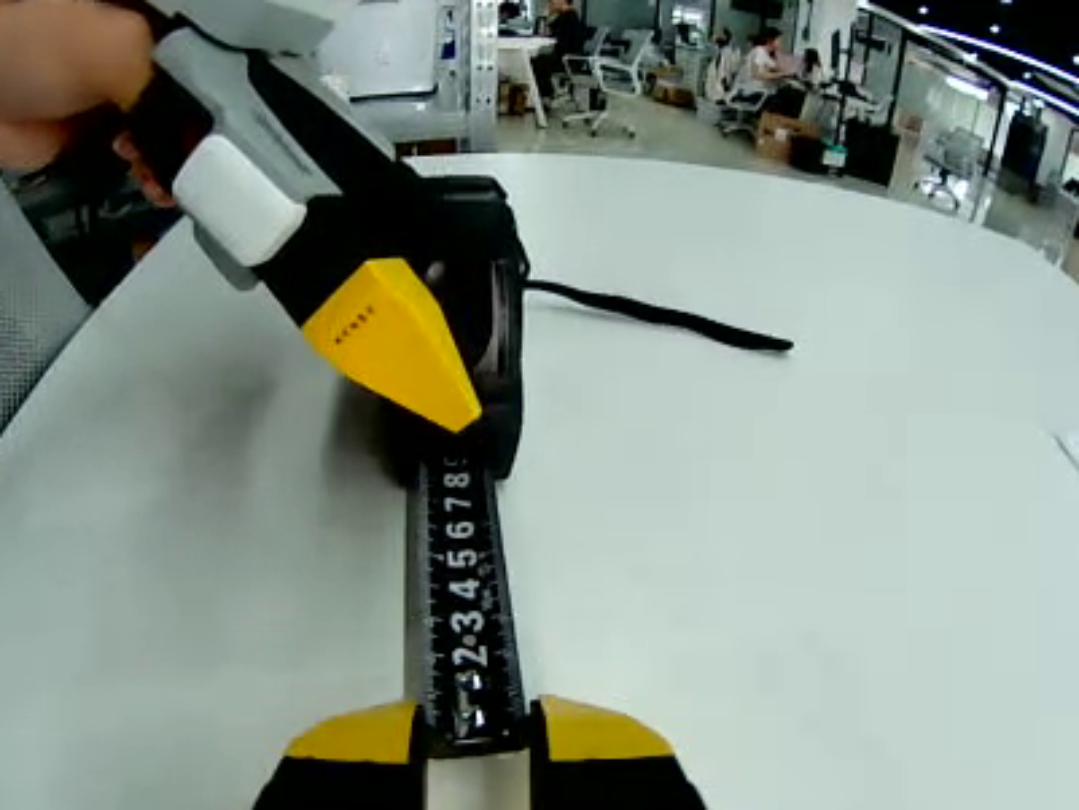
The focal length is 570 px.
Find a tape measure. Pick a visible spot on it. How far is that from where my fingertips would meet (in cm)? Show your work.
Where the fingertips would meet: at (504, 693), depth ≈ 12.5 cm
Tape measure: at (461, 601), depth ≈ 13.7 cm
Ahead = object depth - fingertip depth = 13.7 - 12.5 = 1.2 cm
Right of the fingertips ≈ -1.0 cm
Down from the fingertips ≈ -2.0 cm
Straight-line distance = sqrt(ahead^2 + right^2 + down^2) = sqrt(1.2^2 + (-1.0)^2 + (-2.0)^2) = 2.5 cm
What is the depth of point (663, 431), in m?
0.21
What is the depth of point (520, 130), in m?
3.78
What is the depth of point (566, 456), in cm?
19.7
